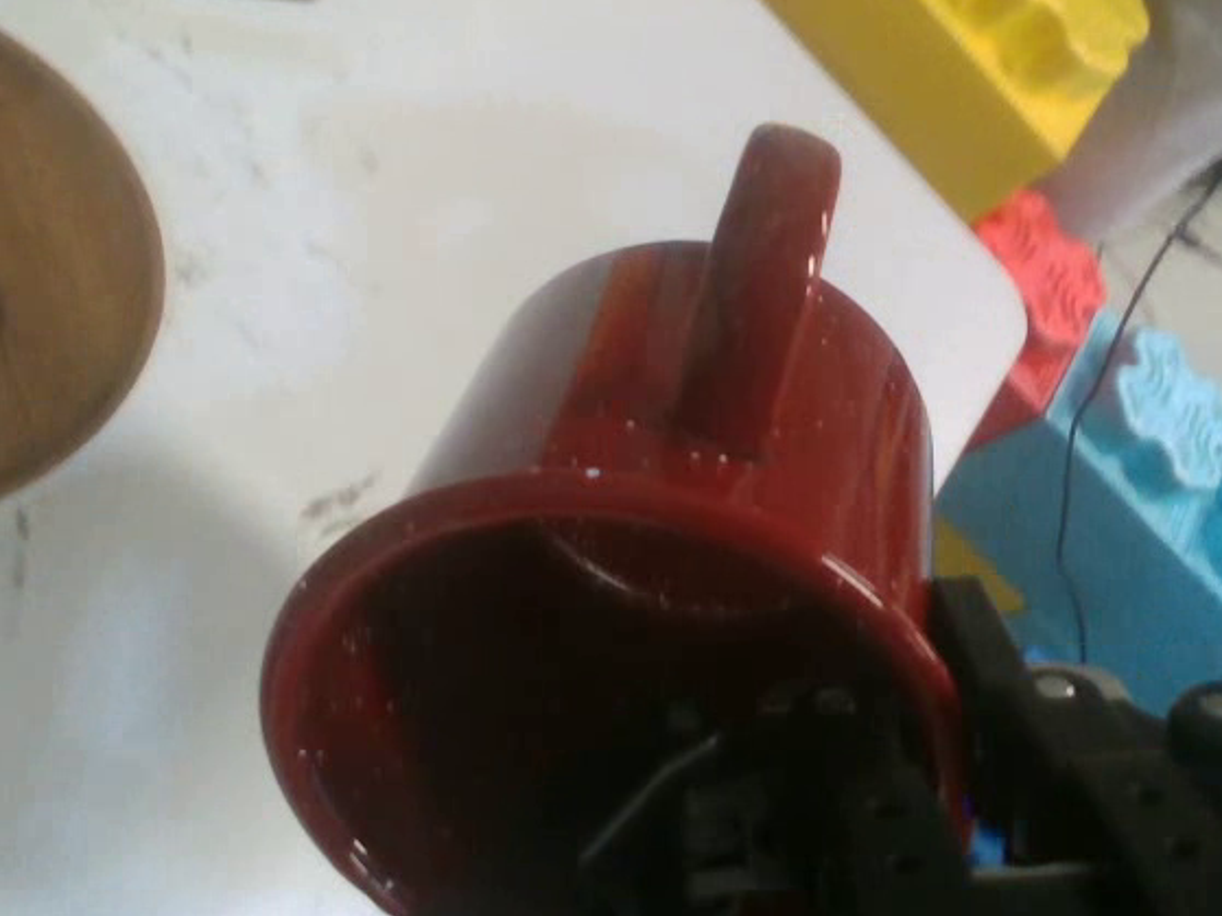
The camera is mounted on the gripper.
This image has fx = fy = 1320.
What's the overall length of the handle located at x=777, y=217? 3.9 centimetres
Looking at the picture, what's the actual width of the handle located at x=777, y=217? 1.2 centimetres
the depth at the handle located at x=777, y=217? 14.9 centimetres
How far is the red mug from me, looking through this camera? 13.6 centimetres
